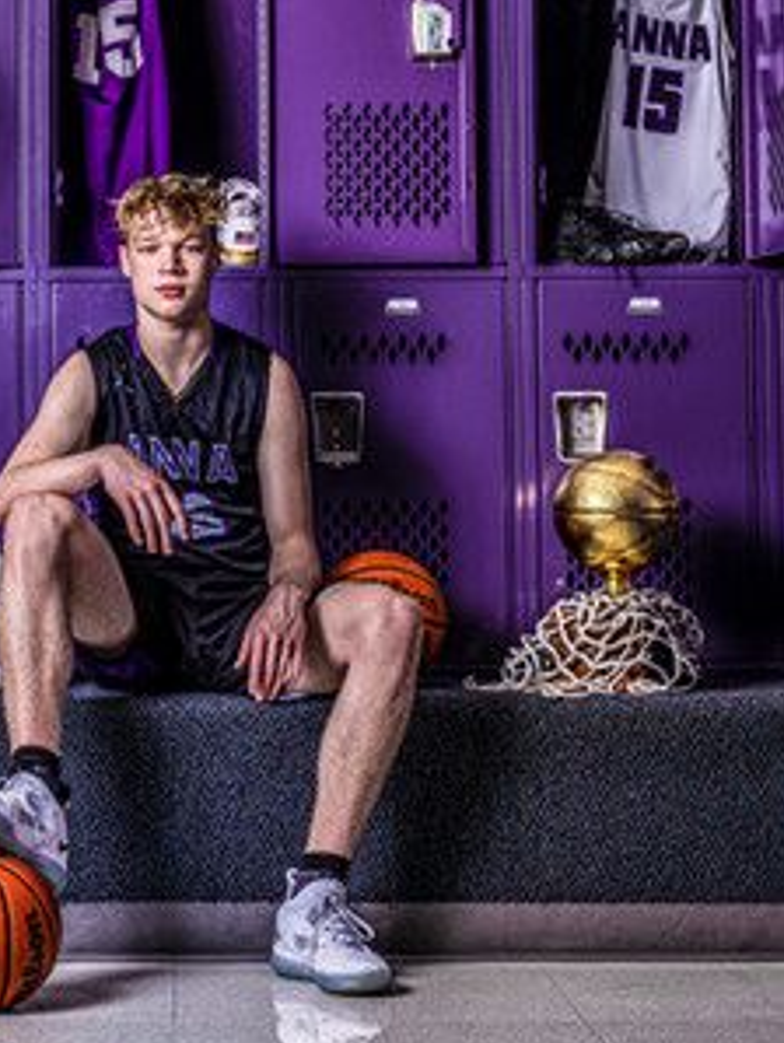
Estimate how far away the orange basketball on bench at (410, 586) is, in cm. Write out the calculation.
Opposite edges: (338, 562), (440, 649)
Actual span ≈ 22.1 cm
Span in pixels = sqrt((440 - 338)^2 + (649 - 562)^2) = 134 px
Focal length ≈ 2250 px
Depth = focal length * actual span / span in pixels = 2250 * 22.1 / 134 = 371.1 cm
